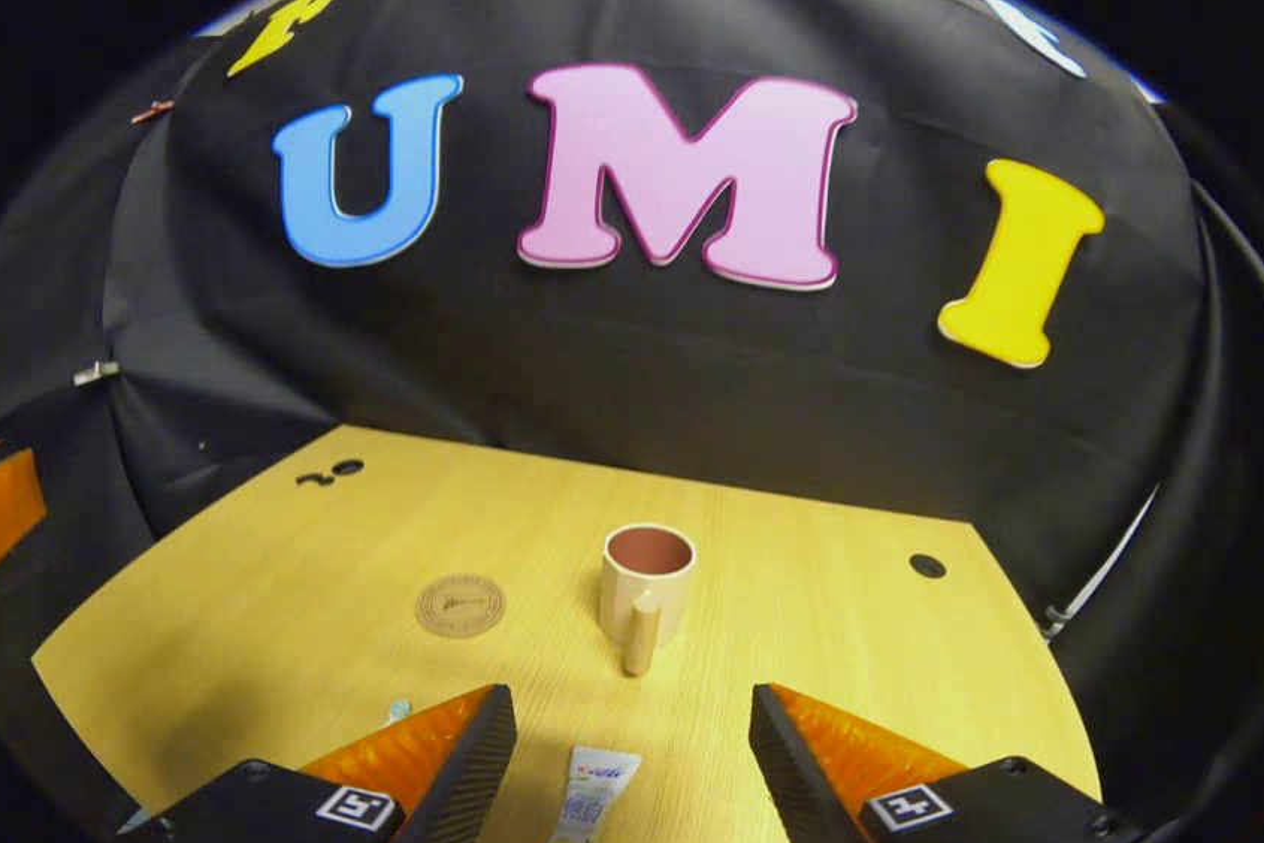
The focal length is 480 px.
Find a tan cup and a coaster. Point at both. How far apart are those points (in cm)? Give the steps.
Tan cup: pixel (646, 549), depth ≈ 42.9 cm
Coaster: pixel (459, 604), depth ≈ 43.0 cm
Gap across the image ≈ 19.2 cm
Depth gap = 43.0 - 42.9 = 0.1 cm
Total distance = sqrt(gap across the image^2 + depth gap^2) = sqrt(19.2^2 + 0.1^2) = 19.2 cm
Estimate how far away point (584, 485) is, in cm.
68.2
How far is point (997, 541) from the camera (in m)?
0.595
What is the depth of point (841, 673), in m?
0.374
